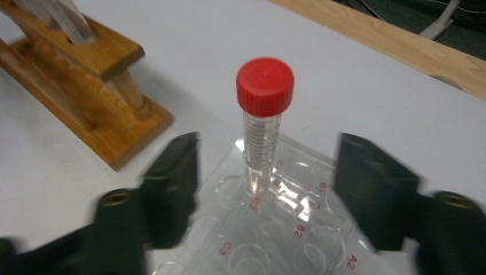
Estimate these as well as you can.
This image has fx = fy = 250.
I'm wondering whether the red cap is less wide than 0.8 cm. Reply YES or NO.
NO
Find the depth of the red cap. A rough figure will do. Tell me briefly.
9 cm from the camera.
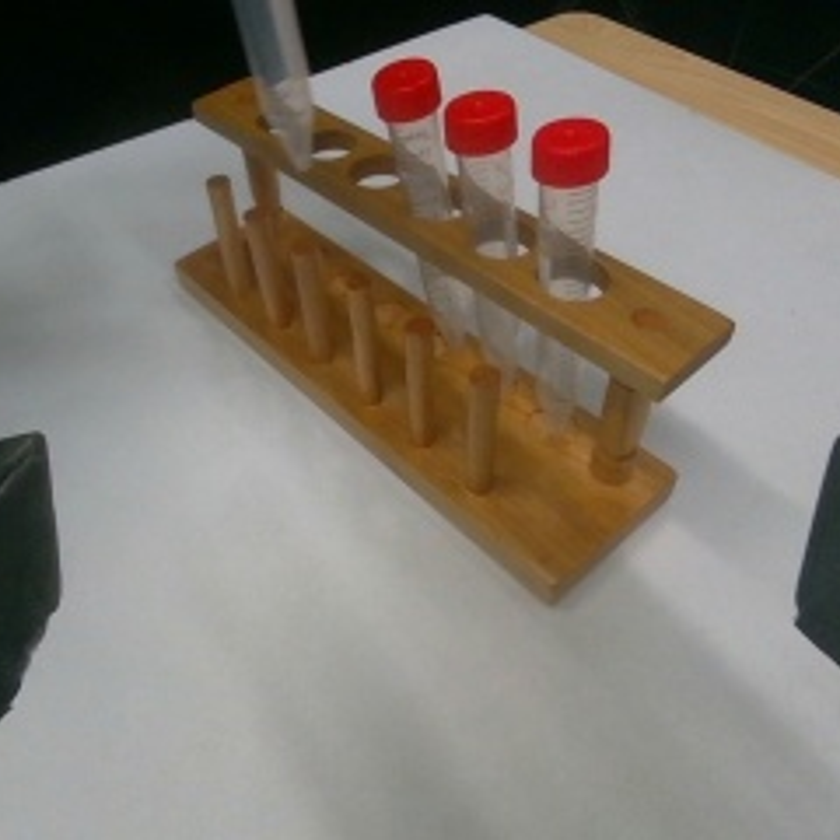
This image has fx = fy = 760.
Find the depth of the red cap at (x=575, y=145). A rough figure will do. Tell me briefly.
20 cm from the camera.
